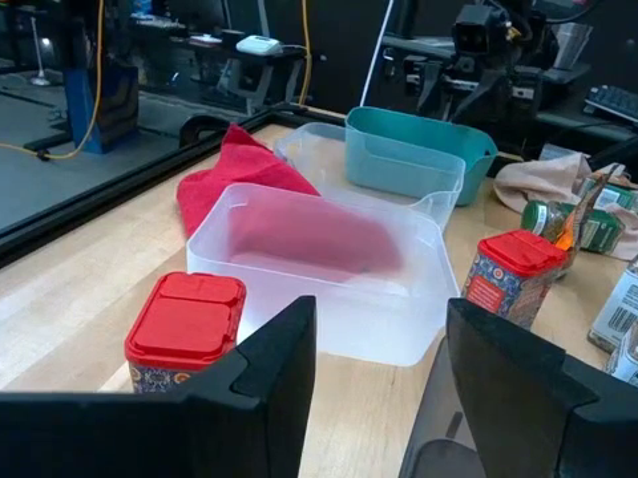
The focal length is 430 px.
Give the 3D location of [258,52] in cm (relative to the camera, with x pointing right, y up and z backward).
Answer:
(-30.0, 93.1, -216.0)

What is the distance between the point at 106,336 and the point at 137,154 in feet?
8.975

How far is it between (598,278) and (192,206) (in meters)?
0.445

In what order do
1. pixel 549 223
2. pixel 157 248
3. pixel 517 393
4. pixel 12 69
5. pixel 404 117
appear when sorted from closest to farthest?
1. pixel 517 393
2. pixel 157 248
3. pixel 549 223
4. pixel 404 117
5. pixel 12 69

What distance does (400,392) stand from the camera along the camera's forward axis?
11.45 inches

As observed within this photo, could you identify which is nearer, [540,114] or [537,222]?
[537,222]

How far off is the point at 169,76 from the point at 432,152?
11.793 ft

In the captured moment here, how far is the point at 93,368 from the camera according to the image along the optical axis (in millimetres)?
276

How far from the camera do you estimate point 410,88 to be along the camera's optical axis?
615 mm

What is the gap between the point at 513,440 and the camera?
0.234 feet

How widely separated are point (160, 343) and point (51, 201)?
228.0 centimetres

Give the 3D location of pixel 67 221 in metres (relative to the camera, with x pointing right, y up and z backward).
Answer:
(-0.232, 0.017, -0.403)

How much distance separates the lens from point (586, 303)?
0.416 metres

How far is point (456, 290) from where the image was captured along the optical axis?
28.8 centimetres

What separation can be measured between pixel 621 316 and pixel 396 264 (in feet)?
0.616

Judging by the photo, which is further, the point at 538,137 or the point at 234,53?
the point at 234,53

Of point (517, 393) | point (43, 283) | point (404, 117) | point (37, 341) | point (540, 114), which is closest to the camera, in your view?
point (517, 393)

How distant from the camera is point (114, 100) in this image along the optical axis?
2.740m

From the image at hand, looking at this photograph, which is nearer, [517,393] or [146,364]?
[517,393]

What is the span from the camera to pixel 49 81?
3.589 m

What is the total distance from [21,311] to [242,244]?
0.566 feet

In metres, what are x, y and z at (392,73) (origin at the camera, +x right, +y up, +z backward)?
(0.202, 0.453, -1.174)

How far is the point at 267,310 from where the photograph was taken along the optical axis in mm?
285
